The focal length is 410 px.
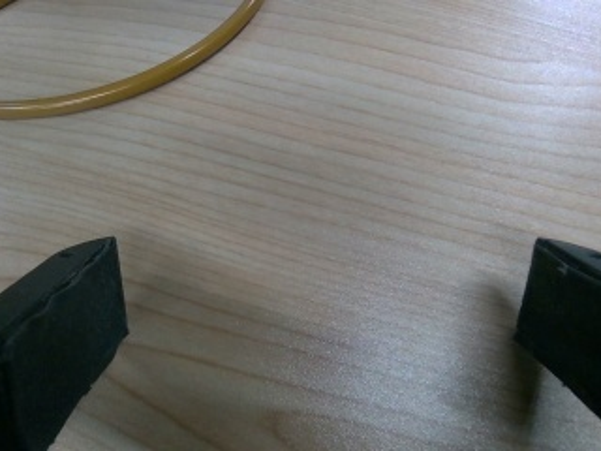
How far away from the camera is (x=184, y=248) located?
0.303 feet

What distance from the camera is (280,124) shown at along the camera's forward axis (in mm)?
109

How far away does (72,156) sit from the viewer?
10.0 centimetres

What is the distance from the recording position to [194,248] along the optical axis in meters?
0.092

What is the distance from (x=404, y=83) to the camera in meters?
0.119

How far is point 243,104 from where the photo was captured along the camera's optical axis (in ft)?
0.362

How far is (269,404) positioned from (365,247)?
0.132ft

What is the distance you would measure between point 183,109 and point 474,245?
8.1 centimetres

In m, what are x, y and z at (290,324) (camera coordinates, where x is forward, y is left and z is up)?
(0.089, 0.002, -0.022)

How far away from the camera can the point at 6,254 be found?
8.9cm

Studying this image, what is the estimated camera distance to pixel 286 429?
0.264 ft

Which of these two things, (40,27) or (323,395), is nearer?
(323,395)

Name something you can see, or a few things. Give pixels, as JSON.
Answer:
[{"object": "mustard-yellow cord", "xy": [70, 100]}]

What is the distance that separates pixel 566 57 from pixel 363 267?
0.096 metres

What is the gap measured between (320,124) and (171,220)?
4.6 cm

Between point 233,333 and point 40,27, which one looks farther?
point 40,27

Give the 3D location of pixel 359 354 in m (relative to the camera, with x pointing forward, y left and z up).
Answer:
(0.086, -0.012, -0.027)
